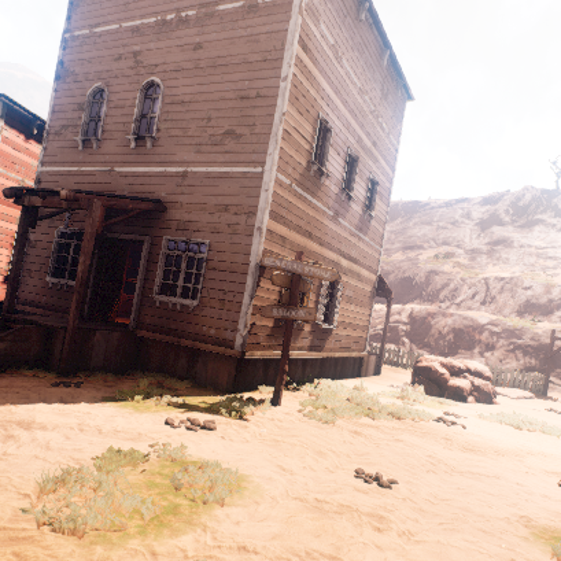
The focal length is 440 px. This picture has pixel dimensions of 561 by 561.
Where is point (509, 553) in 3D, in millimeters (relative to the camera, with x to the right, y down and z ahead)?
(2296, 2740, 3953)

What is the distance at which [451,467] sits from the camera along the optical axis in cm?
650

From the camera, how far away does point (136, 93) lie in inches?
492

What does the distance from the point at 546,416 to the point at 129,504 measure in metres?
13.5

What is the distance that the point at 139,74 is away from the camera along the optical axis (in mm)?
12546

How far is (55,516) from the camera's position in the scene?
3.81 m

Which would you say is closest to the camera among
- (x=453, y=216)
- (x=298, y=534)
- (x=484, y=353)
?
(x=298, y=534)

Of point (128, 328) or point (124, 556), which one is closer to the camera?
point (124, 556)

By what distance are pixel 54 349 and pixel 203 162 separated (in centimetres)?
523

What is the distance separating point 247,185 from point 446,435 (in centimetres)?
685

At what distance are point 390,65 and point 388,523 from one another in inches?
589

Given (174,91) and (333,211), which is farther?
(333,211)

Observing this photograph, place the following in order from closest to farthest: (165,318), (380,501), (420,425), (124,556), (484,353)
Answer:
(124,556) → (380,501) → (420,425) → (165,318) → (484,353)

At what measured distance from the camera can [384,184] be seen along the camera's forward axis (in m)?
16.2

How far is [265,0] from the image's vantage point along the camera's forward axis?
10.7m

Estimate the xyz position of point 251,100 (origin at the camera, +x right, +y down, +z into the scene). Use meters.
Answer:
(-0.57, -4.05, 10.49)

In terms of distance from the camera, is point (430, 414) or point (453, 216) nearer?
point (430, 414)

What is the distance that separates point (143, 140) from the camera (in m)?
12.1

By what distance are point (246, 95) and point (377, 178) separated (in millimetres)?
6496

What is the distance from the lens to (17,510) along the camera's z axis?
12.9 feet

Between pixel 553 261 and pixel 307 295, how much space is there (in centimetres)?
3039

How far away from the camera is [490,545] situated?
412cm

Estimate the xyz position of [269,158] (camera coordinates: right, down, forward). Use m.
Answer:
(-0.17, -2.63, 9.94)
